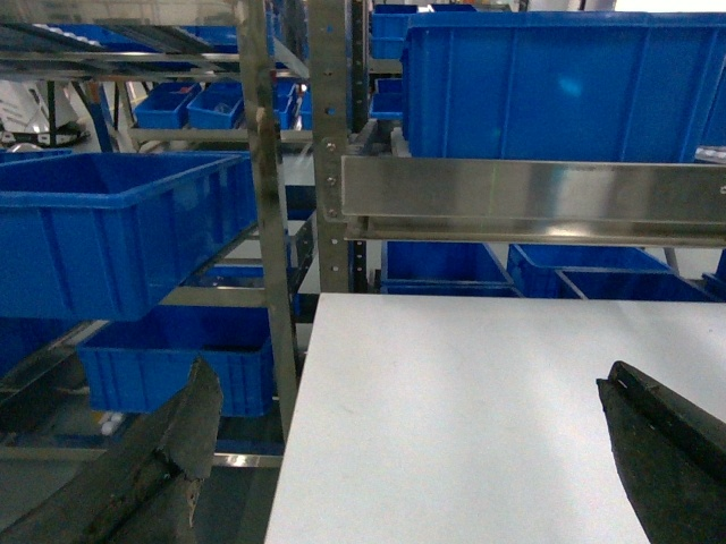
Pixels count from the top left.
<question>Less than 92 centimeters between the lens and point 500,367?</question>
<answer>yes</answer>
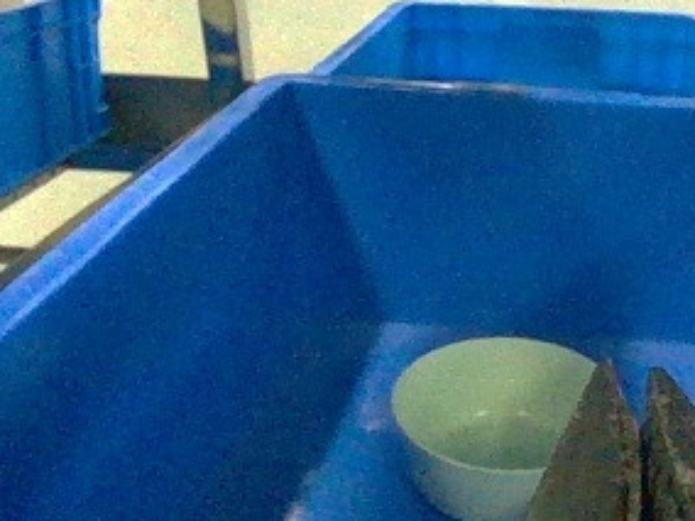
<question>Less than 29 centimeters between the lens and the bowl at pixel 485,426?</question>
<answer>no</answer>
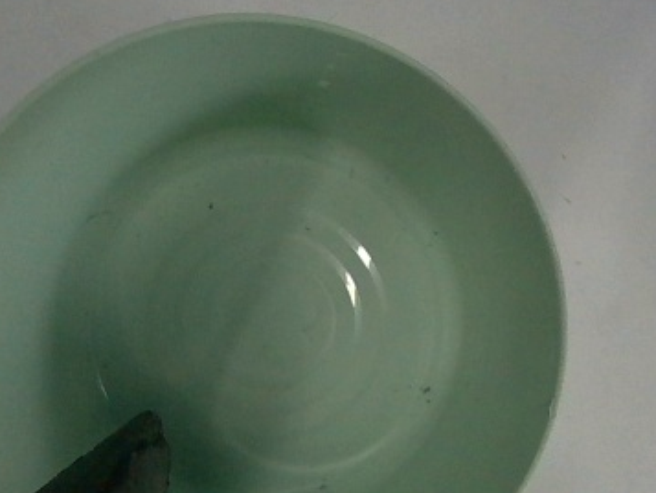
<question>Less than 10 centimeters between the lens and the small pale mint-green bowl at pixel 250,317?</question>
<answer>no</answer>
